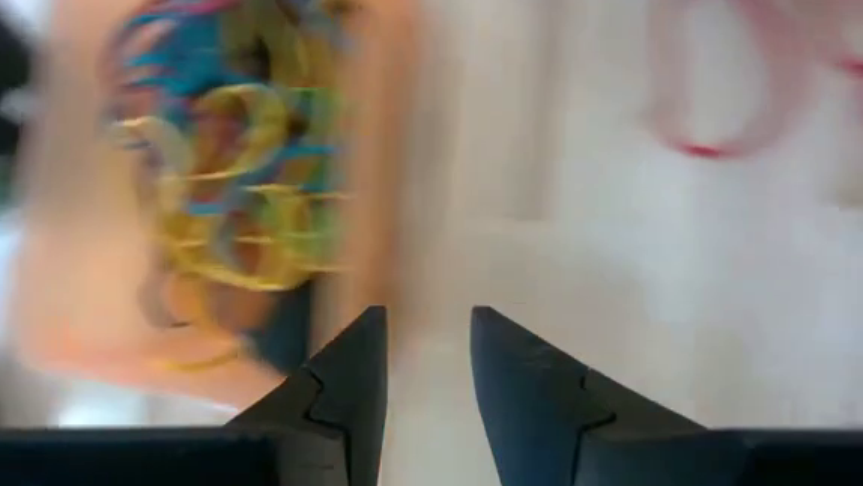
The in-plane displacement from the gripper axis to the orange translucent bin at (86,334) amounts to 6.2 inches left and 2.6 inches down.
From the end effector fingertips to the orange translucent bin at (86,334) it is 7.9 inches.
